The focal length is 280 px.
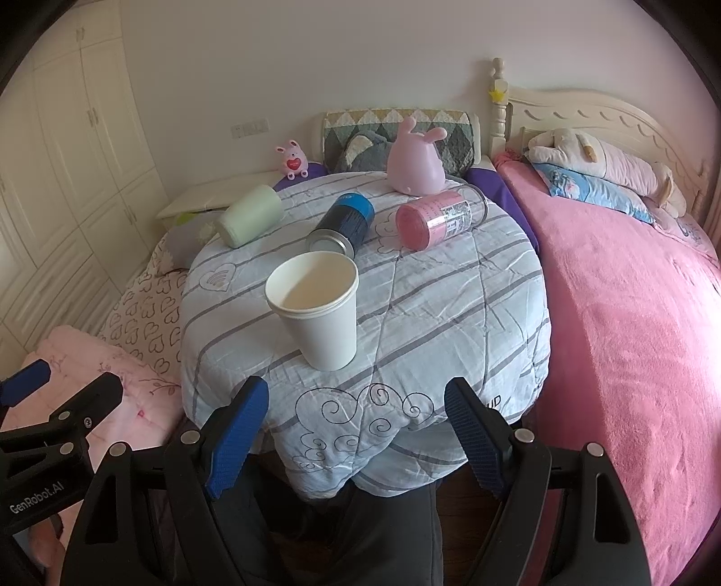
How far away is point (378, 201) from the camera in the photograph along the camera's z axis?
480 millimetres

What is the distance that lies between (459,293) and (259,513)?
1.531 ft

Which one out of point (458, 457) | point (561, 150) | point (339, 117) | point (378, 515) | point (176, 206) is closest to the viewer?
point (458, 457)

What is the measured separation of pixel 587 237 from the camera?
0.599 meters

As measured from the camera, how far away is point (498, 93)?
81.2 centimetres

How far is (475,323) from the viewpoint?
0.268 m

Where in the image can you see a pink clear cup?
(440, 219)

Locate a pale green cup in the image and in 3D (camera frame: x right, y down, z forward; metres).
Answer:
(250, 217), at (-0.167, -0.147, 0.406)

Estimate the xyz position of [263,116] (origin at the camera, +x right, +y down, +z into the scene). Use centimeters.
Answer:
(-50.6, -106.0, 120.2)

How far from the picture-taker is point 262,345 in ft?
0.928

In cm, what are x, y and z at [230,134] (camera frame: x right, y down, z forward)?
(-75.0, -104.8, 130.1)

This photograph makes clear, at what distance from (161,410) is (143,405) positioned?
0.053 metres

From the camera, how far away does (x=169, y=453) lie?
0.204 ft

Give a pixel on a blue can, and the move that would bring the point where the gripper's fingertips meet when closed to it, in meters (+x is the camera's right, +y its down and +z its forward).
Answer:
(343,221), offset (-0.016, -0.145, 0.204)

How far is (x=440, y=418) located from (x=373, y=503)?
19.9cm

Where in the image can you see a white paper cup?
(320, 311)

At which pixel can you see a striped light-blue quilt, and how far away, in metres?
(451,289), 0.305 metres

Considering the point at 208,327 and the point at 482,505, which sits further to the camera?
the point at 482,505

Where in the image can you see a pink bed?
(631, 293)

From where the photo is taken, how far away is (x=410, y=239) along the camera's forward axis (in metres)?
0.362

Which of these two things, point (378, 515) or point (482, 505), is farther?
point (482, 505)

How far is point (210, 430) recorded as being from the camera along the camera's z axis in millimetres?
75

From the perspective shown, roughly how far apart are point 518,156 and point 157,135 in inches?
89.28
